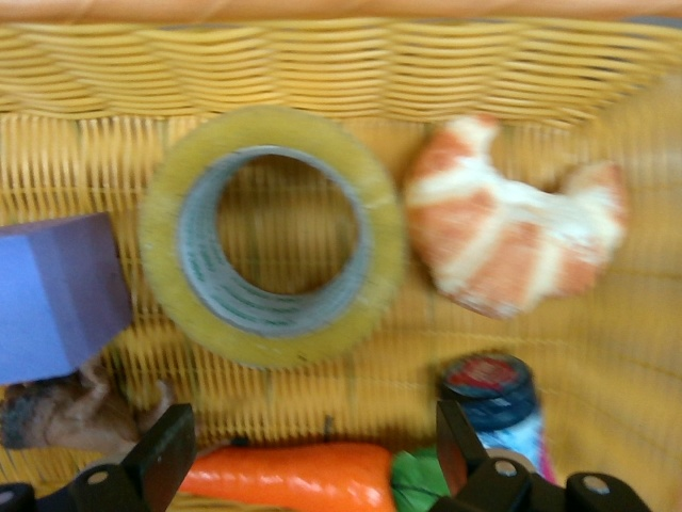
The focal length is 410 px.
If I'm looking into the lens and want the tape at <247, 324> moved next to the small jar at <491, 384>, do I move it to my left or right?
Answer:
Left
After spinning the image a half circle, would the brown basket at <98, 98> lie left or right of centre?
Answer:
Right
